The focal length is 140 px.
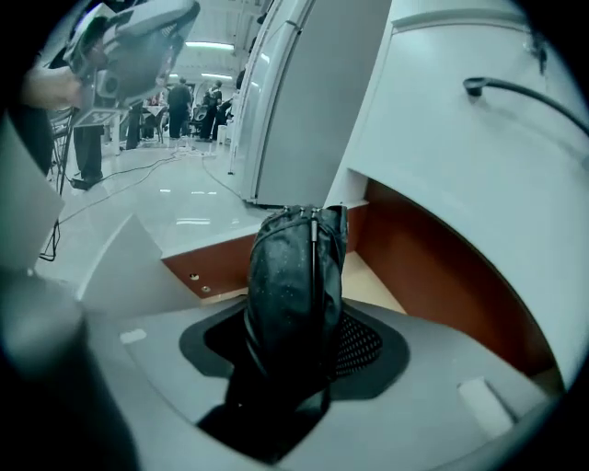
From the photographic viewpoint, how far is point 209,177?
2.482ft

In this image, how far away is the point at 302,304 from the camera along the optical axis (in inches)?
2.89

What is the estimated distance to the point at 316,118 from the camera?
415 mm

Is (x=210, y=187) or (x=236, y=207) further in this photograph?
(x=210, y=187)

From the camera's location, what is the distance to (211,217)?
0.455 meters

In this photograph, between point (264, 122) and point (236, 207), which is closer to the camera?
point (264, 122)

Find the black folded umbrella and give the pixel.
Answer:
(340, 224)

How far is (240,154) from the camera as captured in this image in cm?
58.3

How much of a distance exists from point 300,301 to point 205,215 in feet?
1.686

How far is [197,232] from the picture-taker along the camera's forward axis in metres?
0.378

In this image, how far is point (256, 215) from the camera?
54.2 centimetres

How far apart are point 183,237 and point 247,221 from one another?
222 mm

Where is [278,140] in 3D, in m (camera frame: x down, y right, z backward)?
(-0.316, -0.059, -0.426)

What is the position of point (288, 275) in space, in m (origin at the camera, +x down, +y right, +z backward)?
(0.024, -0.004, -0.076)

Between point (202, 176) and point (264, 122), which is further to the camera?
point (202, 176)

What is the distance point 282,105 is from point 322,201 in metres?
0.437

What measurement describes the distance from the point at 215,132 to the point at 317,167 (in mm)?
3850

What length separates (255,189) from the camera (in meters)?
0.505
